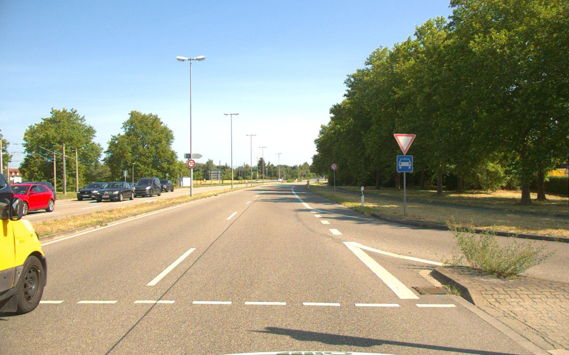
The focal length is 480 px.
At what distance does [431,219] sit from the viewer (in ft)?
52.4

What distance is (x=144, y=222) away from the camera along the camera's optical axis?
676 inches

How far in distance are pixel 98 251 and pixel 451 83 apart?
2516cm

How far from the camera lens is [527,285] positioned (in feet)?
21.4

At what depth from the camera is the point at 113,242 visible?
11.7 meters

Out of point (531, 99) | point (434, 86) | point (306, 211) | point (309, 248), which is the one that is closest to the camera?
point (309, 248)

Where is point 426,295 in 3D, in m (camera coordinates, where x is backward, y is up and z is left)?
(-6.42, -1.55, -1.83)

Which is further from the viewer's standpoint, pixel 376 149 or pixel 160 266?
pixel 376 149

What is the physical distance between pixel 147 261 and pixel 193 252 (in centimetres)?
122

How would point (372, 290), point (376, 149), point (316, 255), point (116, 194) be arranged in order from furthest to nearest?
point (376, 149)
point (116, 194)
point (316, 255)
point (372, 290)

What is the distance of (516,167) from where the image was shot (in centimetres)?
2974

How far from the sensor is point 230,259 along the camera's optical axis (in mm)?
9087

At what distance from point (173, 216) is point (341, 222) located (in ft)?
23.1

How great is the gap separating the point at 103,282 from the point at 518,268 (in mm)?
6200

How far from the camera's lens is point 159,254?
31.9 feet

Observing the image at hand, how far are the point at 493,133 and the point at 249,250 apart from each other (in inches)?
1090

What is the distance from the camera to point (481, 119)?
29452mm

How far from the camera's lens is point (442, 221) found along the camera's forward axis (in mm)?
15510

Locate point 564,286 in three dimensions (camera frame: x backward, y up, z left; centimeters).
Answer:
(-644, -144, -370)

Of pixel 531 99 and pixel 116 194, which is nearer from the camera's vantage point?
pixel 531 99

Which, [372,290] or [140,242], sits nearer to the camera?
[372,290]

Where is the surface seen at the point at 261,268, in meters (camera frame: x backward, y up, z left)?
(-8.16, -1.53, 0.48)

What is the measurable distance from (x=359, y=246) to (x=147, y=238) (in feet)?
17.8
